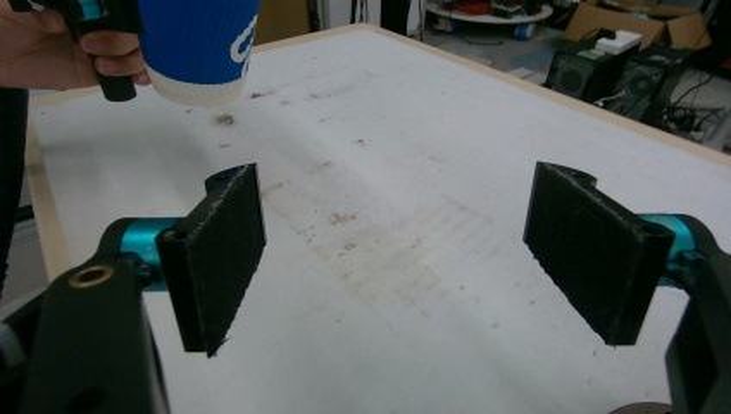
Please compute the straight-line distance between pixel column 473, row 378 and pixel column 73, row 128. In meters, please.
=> Best guess: 0.460m.
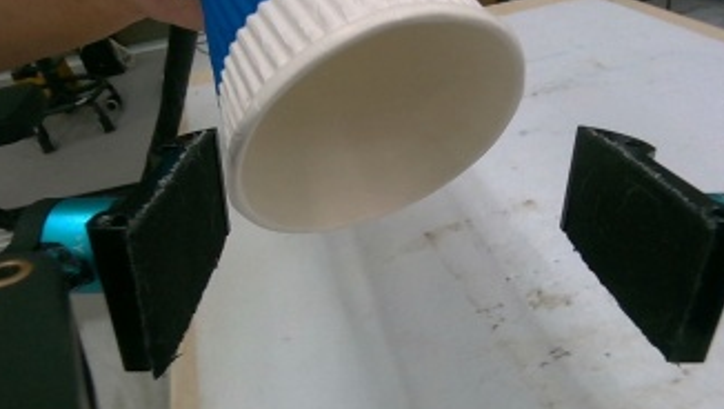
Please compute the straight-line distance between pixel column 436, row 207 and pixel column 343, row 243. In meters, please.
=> Best guess: 0.066m.
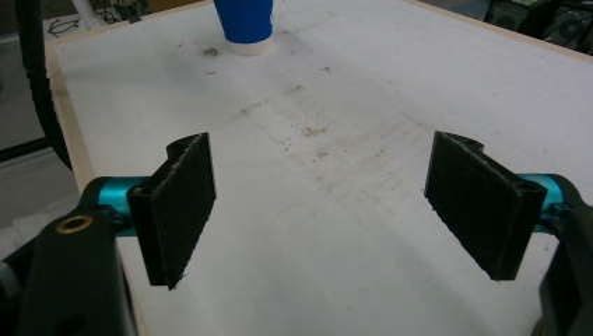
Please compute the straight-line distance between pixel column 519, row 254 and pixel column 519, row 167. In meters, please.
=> Best guess: 0.207m.
